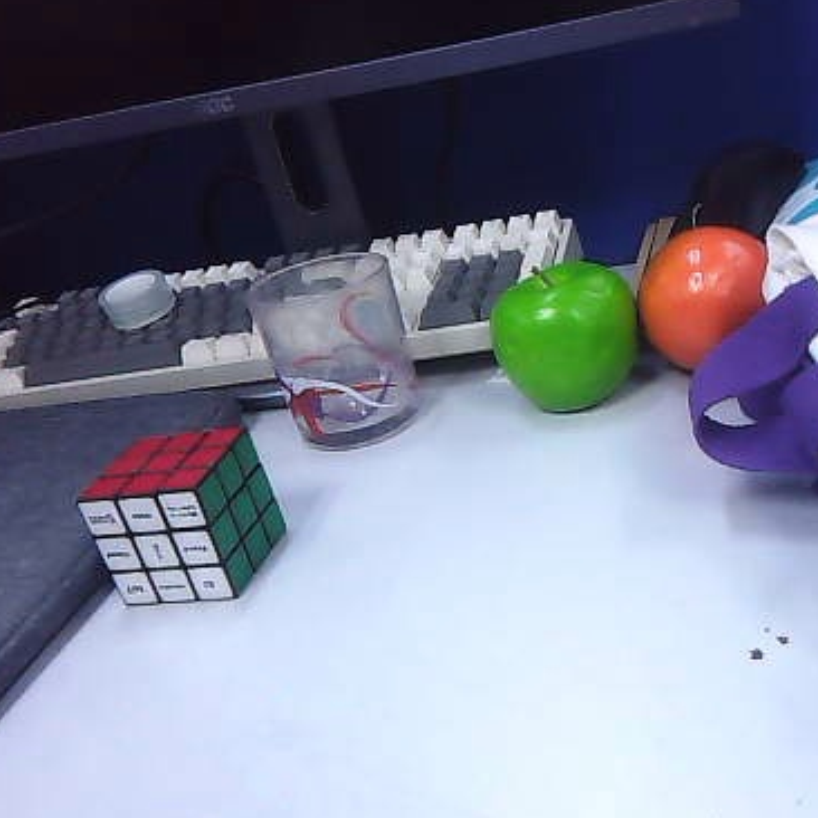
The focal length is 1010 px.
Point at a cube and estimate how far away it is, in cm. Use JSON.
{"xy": [182, 519], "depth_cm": 43.2}
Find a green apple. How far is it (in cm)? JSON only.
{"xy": [566, 325], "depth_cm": 51.1}
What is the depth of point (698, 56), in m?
0.66
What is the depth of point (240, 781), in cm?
34.7
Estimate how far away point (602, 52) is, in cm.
67.1
